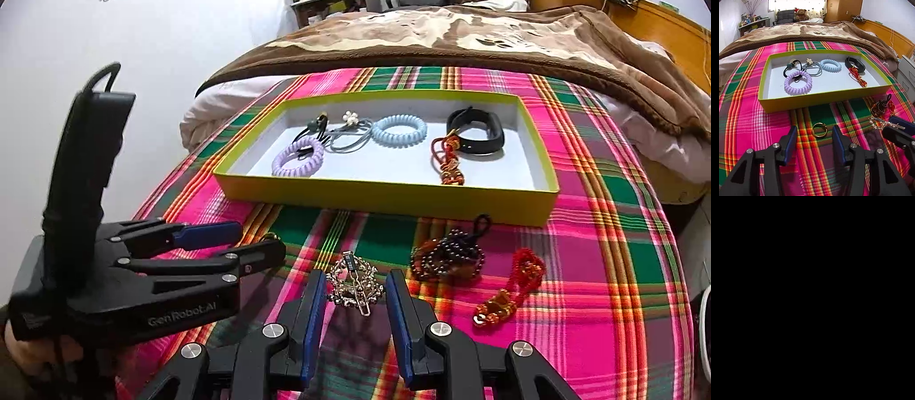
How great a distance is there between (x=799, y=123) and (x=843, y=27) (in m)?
1.718

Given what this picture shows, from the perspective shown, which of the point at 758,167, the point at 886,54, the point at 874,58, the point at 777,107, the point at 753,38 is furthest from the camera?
the point at 886,54

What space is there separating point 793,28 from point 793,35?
0.640m

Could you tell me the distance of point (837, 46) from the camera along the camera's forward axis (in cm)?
35.0

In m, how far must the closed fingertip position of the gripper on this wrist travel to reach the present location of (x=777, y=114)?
0.062

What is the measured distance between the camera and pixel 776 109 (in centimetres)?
12.9

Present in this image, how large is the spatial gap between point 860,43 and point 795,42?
45.5 centimetres

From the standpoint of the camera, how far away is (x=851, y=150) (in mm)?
69

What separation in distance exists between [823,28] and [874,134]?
1331 millimetres

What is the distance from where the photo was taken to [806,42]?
346 mm

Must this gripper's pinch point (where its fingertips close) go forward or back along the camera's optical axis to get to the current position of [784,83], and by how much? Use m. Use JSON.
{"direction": "forward", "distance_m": 0.035}

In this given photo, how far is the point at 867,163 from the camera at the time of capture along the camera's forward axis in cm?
6.1

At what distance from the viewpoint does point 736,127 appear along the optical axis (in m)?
0.106

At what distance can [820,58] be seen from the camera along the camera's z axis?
0.242m

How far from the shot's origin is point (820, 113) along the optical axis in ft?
0.474

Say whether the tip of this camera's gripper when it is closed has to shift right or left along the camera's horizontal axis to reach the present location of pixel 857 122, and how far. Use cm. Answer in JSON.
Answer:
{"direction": "right", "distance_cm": 7.1}

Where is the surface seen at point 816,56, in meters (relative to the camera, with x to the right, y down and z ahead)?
(-0.002, -0.112, 0.236)

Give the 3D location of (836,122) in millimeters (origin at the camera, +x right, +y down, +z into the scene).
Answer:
(31, 37, 138)

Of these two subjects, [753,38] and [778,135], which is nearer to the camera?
[778,135]

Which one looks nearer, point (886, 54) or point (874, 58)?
point (874, 58)

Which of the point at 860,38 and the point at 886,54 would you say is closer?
the point at 886,54

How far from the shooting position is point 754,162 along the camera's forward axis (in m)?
0.051

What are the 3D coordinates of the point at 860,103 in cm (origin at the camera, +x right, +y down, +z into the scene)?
(8.6, 1.0, 16.8)

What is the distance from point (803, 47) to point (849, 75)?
21.4 centimetres

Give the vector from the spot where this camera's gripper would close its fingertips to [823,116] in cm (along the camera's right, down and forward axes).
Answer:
(1.4, -1.4, 1.4)

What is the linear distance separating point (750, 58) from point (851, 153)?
381mm

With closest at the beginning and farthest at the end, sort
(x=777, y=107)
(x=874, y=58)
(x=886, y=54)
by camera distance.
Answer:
(x=777, y=107) → (x=874, y=58) → (x=886, y=54)
